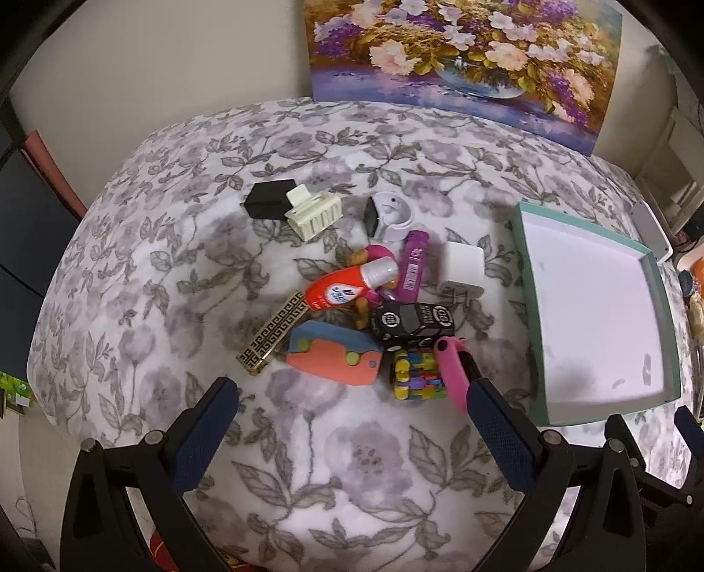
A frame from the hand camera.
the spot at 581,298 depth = 22.0 centimetres
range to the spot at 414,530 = 15.2 centimetres
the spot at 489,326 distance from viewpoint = 22.1 centimetres
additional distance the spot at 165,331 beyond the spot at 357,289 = 3.4 centimetres
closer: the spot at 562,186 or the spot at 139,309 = the spot at 139,309
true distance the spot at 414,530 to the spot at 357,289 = 20.2 centimetres
